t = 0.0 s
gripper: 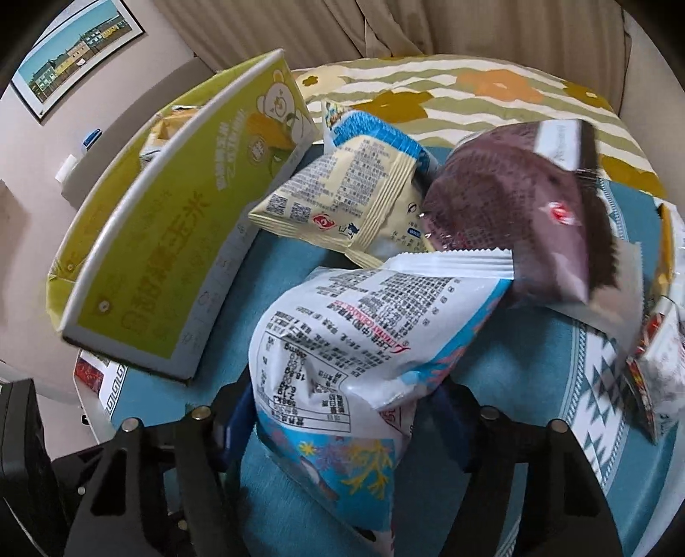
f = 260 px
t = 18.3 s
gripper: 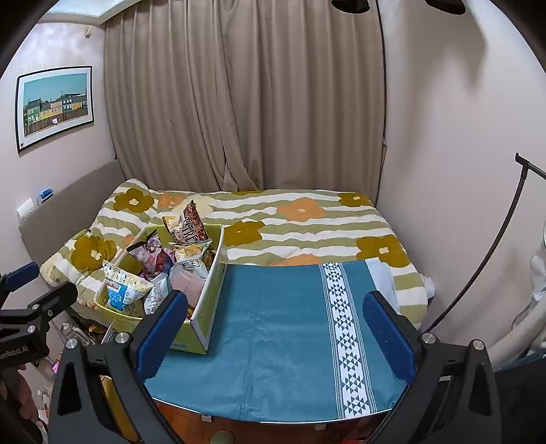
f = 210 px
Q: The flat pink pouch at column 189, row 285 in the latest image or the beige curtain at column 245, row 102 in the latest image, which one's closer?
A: flat pink pouch
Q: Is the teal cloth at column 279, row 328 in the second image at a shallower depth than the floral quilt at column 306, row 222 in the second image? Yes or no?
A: yes
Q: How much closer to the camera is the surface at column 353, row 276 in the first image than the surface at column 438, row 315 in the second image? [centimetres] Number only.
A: 59.8
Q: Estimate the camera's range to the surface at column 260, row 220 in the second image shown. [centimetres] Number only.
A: 112.6
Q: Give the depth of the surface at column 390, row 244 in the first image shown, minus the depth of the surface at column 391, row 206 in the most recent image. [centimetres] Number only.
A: -108.9
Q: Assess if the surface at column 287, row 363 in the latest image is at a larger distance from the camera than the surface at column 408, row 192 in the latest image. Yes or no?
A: no
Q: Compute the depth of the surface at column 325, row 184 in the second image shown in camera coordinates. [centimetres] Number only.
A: 153.1
